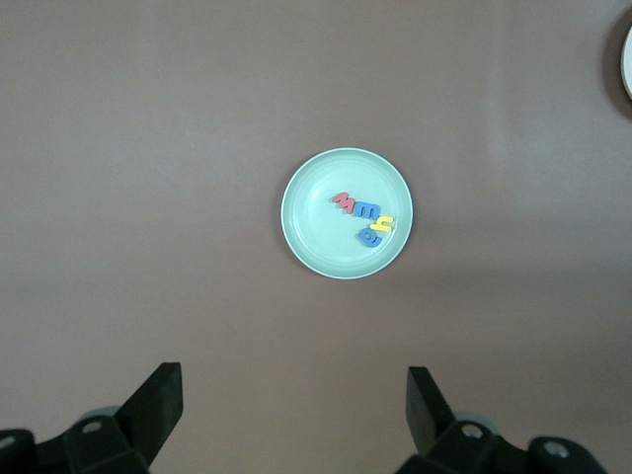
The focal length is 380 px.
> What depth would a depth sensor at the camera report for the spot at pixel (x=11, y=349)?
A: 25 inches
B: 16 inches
A
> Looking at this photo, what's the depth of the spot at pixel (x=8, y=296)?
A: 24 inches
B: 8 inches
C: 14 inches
A
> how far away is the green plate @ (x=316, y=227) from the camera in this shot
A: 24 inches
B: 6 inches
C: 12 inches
A
